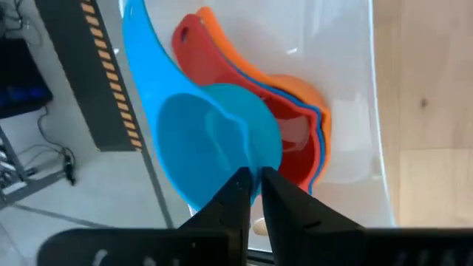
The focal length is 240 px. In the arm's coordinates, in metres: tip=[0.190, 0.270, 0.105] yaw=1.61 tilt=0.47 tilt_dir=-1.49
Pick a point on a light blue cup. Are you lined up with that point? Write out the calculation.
Light blue cup: pixel (208, 133)
Where the gripper would land: (287, 143)
Error right in the image ≈ -0.036 m
Error up in the image ≈ 0.010 m
Image right, in the arm's axes = (cos(yaw), sin(yaw)) = (cos(1.61), sin(1.61)) = (-0.039, 0.999)
Image up, in the arm's axes = (-sin(yaw), cos(yaw)) = (-0.999, -0.039)
Move = error right · image right + error up · image up = -0.036 · (-0.039, 0.999) + 0.010 · (-0.999, -0.039) = (-0.009, -0.036) m
Goal = tip + move = (0.190, 0.270) + (-0.009, -0.036) = (0.181, 0.234) m
Length of the move = √((-0.009)² + (-0.036)²) = 0.037 m
Lined up (within 0.02 m)? 0.037 ≥ 0.02, so no
